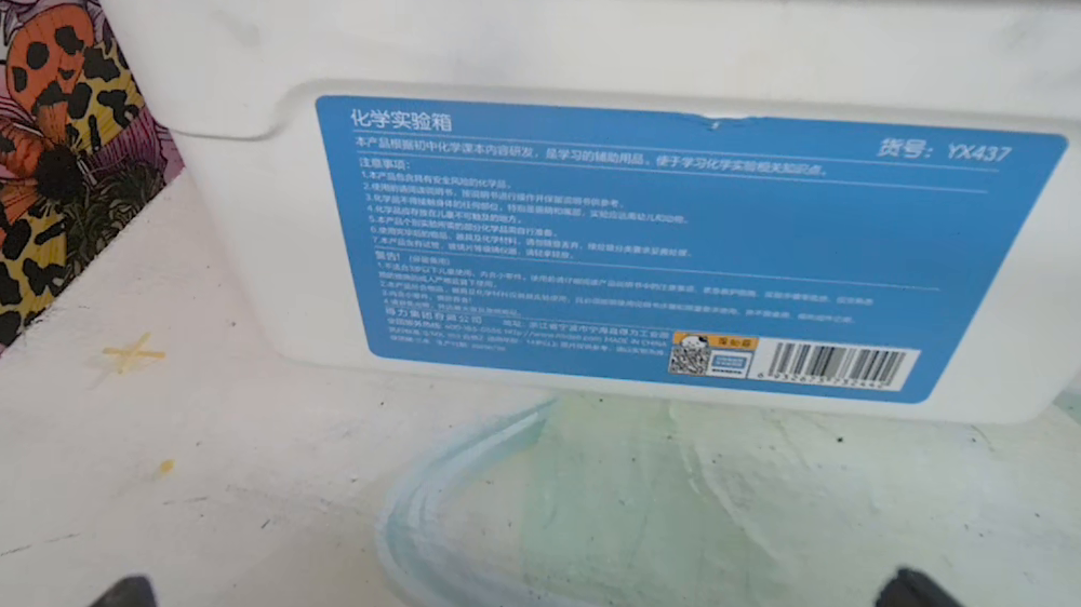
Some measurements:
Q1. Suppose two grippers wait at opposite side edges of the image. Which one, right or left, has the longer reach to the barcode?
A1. left

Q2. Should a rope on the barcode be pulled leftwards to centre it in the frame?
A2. yes

